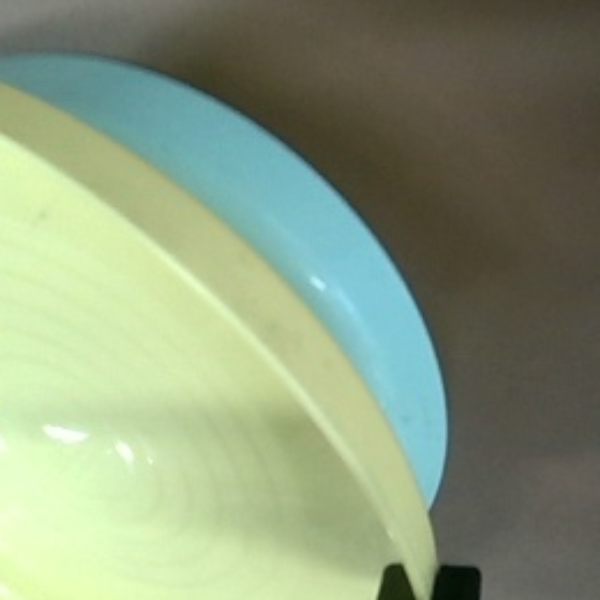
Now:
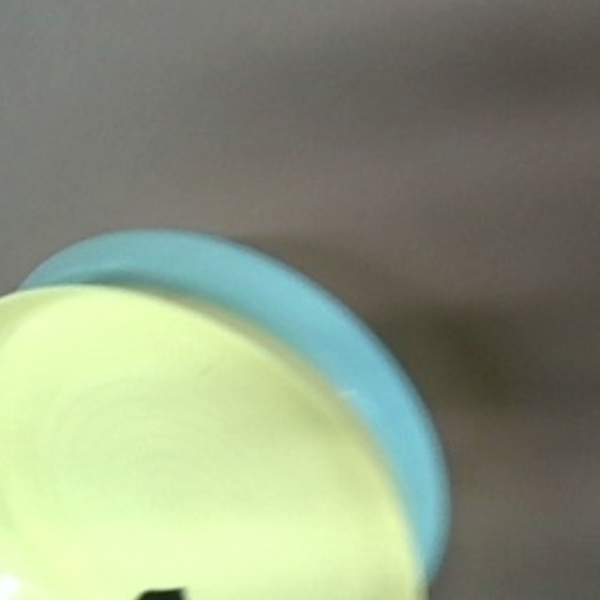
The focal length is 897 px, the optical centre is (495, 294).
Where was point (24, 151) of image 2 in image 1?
out of view
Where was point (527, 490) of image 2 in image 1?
[556, 417]
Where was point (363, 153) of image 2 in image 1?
out of view
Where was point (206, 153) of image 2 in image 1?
out of view
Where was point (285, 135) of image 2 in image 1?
out of view
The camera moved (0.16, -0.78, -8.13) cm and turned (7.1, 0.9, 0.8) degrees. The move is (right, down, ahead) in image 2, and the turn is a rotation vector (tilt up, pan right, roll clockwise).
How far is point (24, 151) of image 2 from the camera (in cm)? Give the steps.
Same point in image 1: out of view, so can't triangulate
Depth by eye ~ 29.7 cm
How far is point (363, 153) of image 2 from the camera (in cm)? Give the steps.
Same point in image 1: out of view, so can't triangulate
Depth by eye ~ 26.9 cm
